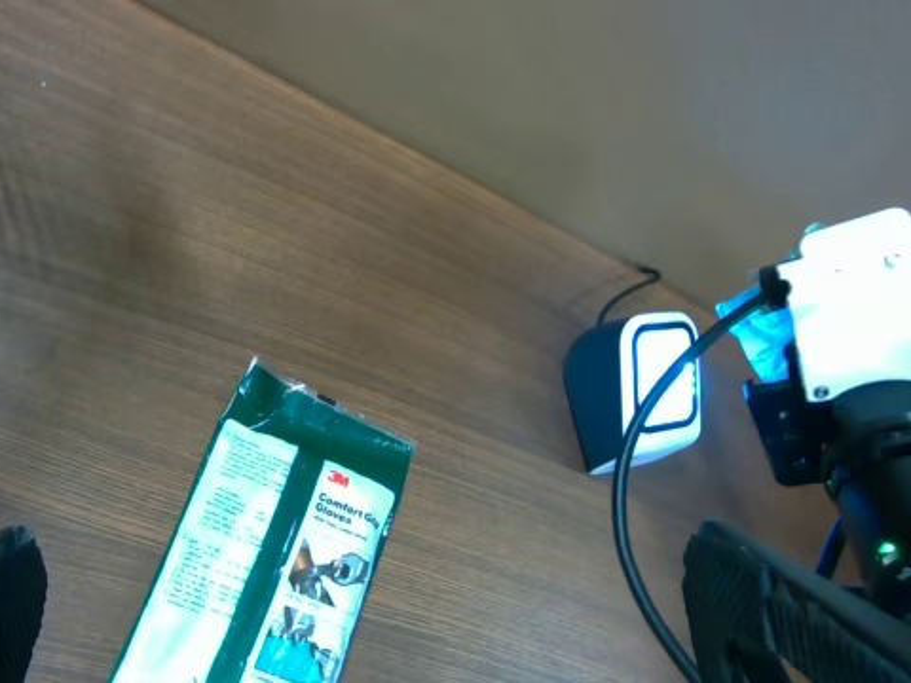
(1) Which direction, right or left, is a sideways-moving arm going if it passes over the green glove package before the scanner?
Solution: right
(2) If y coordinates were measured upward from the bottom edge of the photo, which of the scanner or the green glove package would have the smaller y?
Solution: the green glove package
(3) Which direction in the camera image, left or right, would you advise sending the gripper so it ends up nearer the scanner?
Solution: right
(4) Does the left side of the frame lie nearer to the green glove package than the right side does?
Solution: yes
